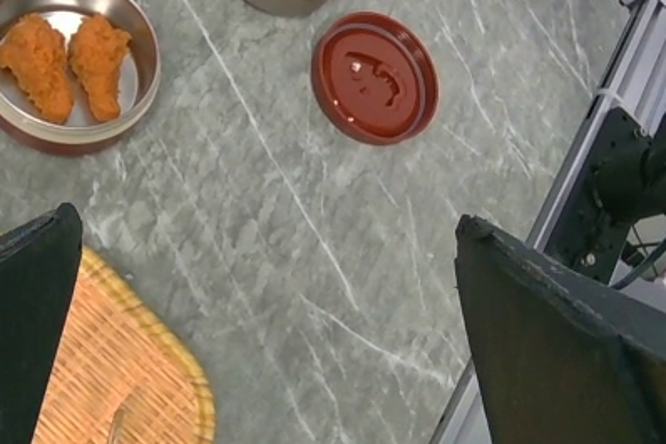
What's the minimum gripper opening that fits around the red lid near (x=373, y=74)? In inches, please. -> 4.6 inches
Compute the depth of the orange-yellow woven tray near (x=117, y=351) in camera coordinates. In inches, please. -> 16.1 inches
